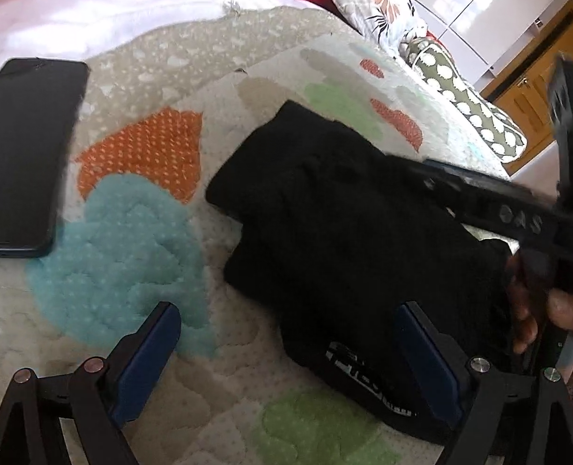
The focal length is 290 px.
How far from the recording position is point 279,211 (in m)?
0.127

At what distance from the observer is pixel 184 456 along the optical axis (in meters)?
0.085

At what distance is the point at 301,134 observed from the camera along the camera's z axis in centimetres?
16.0

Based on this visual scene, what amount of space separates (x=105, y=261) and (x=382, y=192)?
0.499 feet

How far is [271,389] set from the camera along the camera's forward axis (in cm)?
11.7

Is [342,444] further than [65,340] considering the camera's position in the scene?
Yes

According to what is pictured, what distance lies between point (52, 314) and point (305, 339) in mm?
112

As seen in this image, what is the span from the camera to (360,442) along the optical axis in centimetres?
11.9

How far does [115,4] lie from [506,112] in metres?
3.042

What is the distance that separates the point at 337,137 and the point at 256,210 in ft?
0.262

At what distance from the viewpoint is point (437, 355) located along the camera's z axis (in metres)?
0.074

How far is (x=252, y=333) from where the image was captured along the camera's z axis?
0.127 metres

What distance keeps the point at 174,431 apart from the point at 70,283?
0.243ft

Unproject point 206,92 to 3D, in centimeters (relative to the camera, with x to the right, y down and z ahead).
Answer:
(-6.1, -10.6, 19.6)

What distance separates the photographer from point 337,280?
0.416 feet

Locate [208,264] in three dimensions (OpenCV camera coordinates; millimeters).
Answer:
(-37, 15, 133)

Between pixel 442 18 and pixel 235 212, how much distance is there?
220.9 centimetres

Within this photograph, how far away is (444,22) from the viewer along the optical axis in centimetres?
138.9

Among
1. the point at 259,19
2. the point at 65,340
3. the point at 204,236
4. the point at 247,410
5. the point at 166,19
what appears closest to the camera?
the point at 65,340

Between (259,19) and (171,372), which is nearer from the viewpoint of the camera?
(171,372)

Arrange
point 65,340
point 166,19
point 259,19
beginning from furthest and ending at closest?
point 259,19, point 166,19, point 65,340

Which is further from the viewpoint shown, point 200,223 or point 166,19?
point 166,19

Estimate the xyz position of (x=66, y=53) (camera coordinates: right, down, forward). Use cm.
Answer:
(-18.3, -14.7, 15.2)
